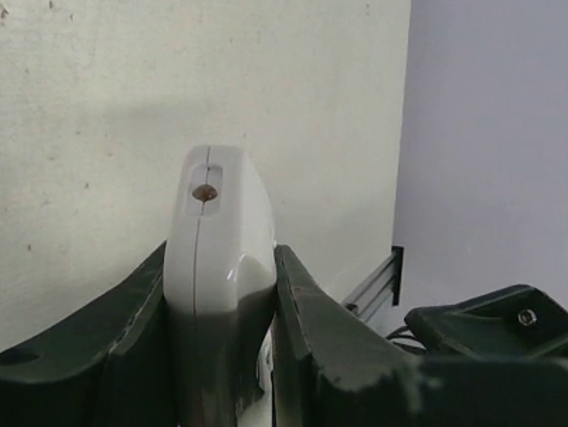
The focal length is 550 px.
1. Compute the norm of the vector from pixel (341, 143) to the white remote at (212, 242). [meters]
approx 0.462 meters
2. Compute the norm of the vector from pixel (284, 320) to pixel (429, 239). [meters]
approx 0.751 meters
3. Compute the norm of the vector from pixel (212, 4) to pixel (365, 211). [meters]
approx 0.390 meters
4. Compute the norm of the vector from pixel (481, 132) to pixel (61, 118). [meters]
approx 0.641 meters
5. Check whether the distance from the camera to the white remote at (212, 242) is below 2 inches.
no
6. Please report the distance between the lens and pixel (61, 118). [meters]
Somewhere near 0.229 meters.
